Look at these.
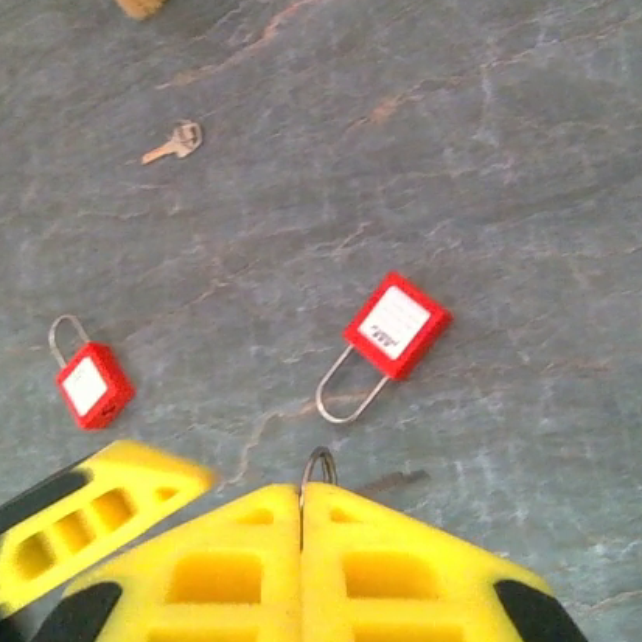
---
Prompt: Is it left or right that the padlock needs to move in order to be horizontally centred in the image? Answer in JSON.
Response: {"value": "right"}

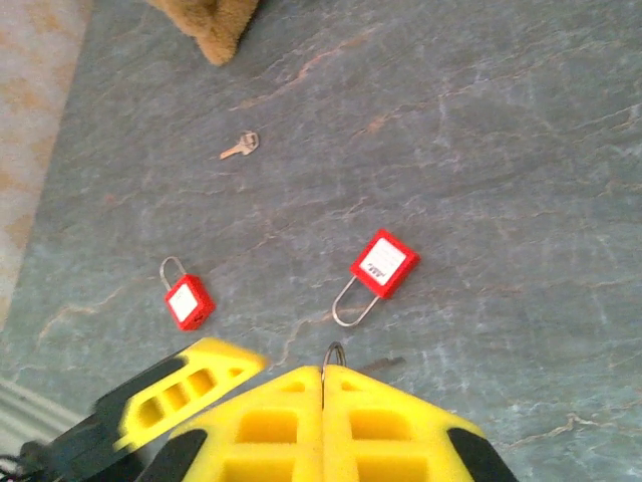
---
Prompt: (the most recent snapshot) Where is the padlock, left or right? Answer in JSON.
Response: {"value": "left"}

